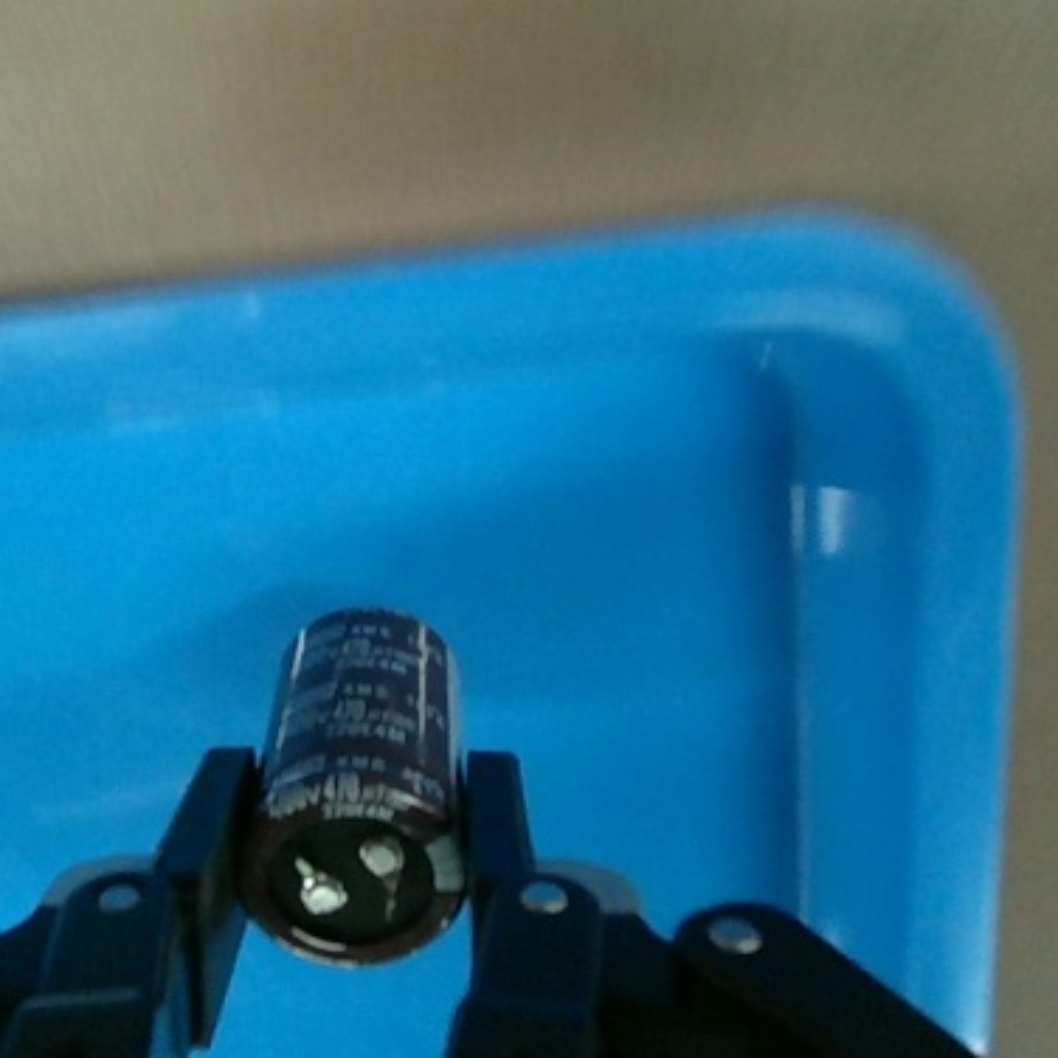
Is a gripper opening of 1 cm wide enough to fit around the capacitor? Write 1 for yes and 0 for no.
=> 0
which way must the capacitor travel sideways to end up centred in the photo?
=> Right
